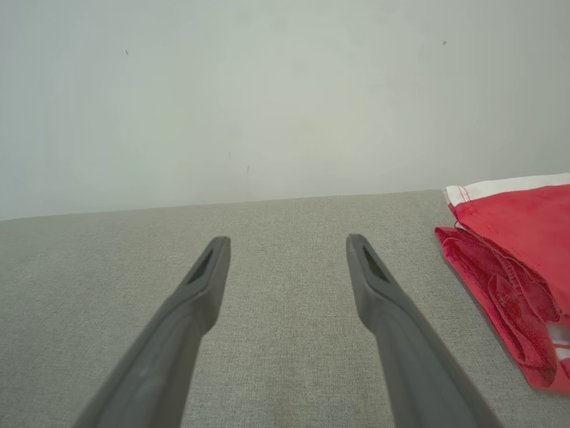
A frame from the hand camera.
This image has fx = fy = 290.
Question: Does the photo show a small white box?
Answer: no

